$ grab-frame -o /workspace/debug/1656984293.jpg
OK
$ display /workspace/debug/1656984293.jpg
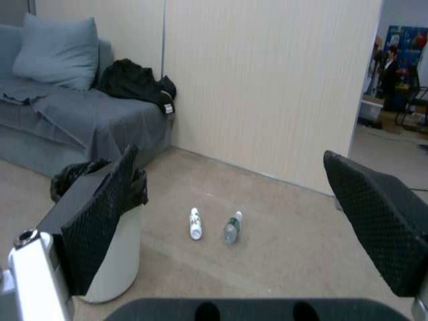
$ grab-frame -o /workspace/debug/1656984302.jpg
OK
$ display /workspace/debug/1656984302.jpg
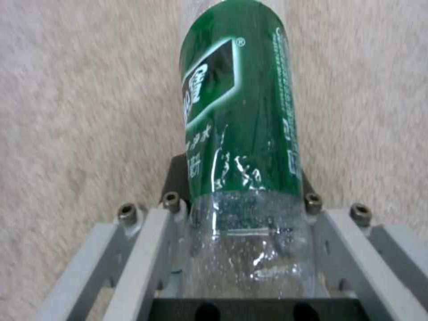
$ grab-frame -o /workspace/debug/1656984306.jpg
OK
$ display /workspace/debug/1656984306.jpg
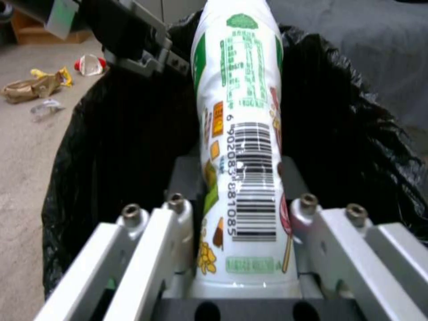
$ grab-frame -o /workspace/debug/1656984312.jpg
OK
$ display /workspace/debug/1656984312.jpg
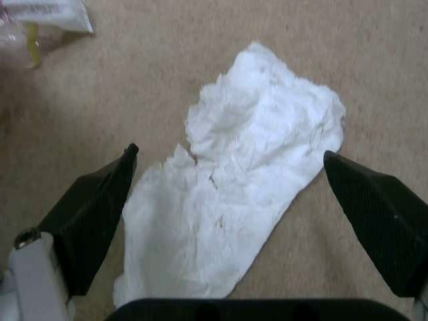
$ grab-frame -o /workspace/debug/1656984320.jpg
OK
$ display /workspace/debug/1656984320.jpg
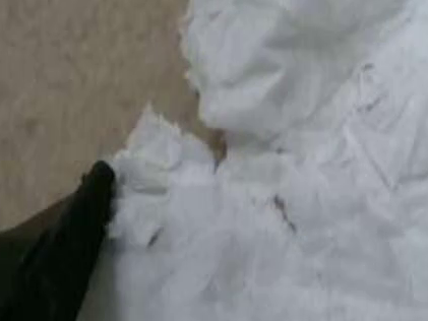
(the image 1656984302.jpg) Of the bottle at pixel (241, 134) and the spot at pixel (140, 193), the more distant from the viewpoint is the spot at pixel (140, 193).
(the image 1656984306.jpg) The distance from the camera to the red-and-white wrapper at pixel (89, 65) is 4 feet.
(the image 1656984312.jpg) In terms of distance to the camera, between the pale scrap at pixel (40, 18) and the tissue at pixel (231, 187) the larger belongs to the pale scrap.
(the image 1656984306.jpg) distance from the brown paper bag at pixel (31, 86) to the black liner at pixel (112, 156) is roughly 3 feet
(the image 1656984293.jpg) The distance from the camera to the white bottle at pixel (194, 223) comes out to 3 feet.
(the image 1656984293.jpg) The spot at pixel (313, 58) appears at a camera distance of 4 feet.
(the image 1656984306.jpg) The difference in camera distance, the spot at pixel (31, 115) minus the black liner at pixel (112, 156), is 2 feet.
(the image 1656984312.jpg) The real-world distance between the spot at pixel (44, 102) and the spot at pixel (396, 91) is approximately 1 foot.
